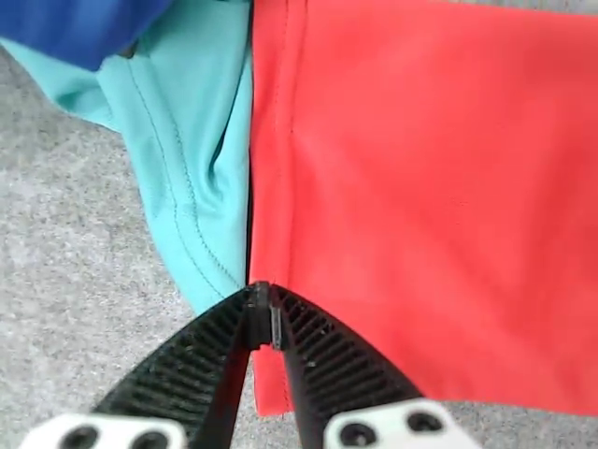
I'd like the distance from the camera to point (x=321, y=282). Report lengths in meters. about 0.170 m
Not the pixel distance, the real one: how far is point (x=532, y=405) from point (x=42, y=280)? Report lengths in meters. about 0.222 m
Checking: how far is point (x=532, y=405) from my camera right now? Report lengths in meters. about 0.189 m
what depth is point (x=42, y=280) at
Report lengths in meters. about 0.185 m
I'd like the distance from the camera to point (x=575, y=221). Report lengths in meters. about 0.171 m
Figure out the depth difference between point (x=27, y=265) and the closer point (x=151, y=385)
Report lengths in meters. about 0.097 m
